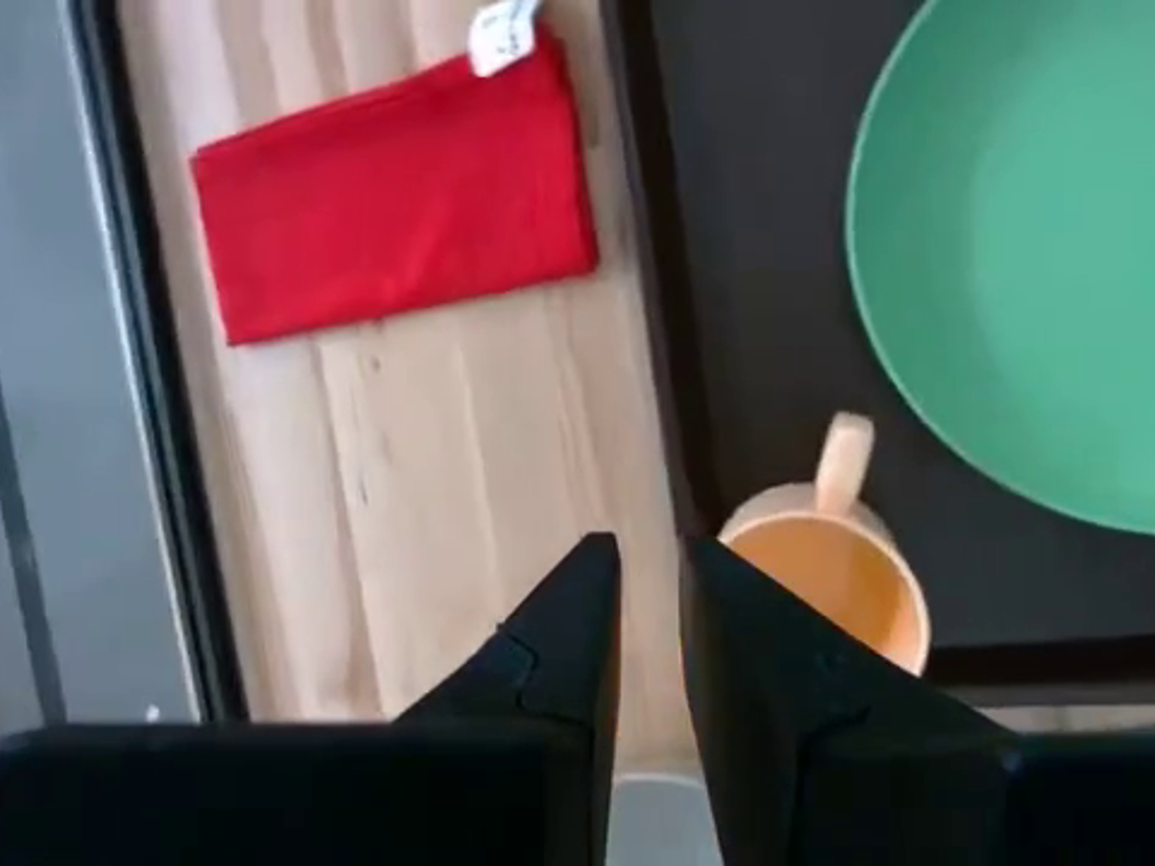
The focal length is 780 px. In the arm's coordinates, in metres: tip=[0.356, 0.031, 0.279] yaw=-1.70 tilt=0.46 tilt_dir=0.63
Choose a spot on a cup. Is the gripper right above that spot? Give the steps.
Cup: pixel (804, 530)
Spot straight below the gripper: (799, 468)
Gap right in the image ≈ 0.007 m
Gap up in the image ≈ -0.018 m
Image right, in the arm's axes = (cos(yaw), sin(yaw)) = (cos(-1.70), sin(-1.70)) = (-0.129, -0.992)
Image up, in the arm's axes = (-sin(yaw), cos(yaw)) = (0.992, -0.129)
Move = gap right × image right + gap up × image up = 0.007 × (-0.129, -0.992) + (-0.018) × (0.992, -0.129) = (-0.019, -0.005) m
Target = tip + move = (0.356, 0.031) + (-0.019, -0.005) = (0.337, 0.026) m
Distance to move = √((-0.019)² + (-0.005)²) = 0.01965 m
Lined up (within 0.02 m)? 0.01965 < 0.02, so yes
